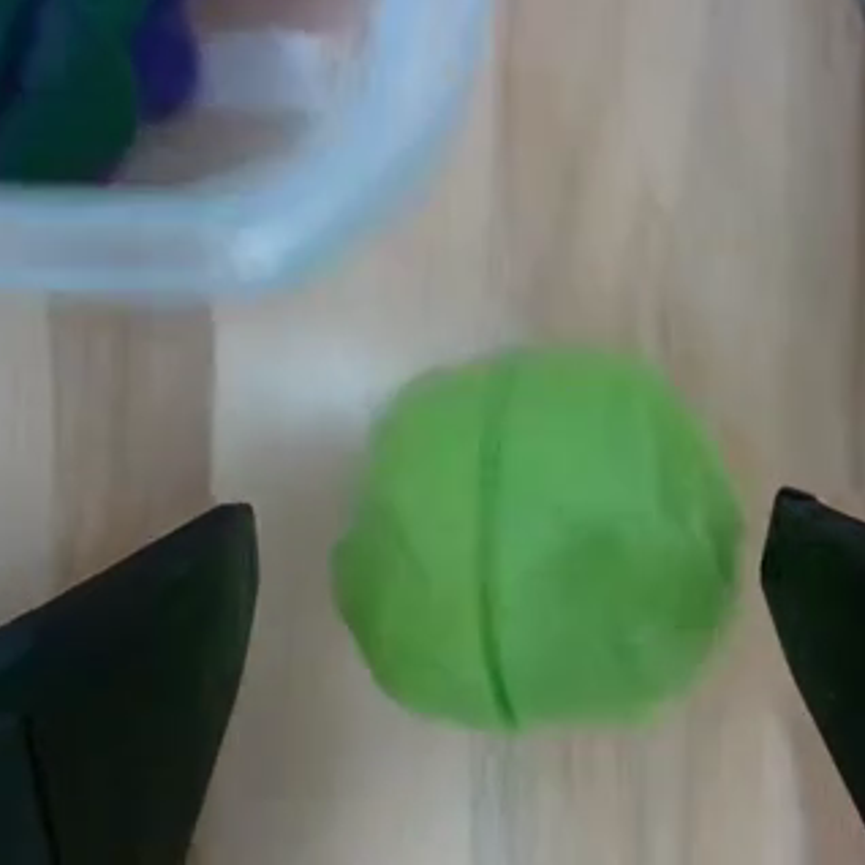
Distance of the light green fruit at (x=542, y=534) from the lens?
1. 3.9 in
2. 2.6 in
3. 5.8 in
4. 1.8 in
1
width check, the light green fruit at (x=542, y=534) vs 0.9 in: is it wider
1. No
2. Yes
2
